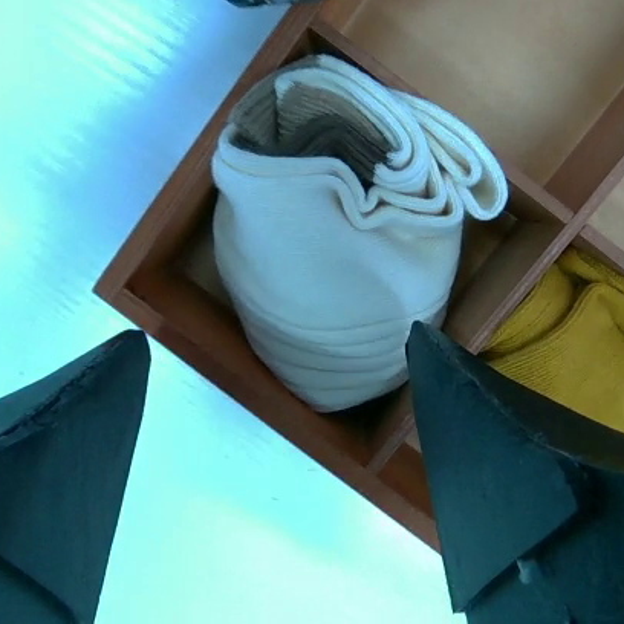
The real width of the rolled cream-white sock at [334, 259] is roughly 0.069 metres.
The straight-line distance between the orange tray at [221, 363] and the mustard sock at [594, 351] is 0.097 metres.
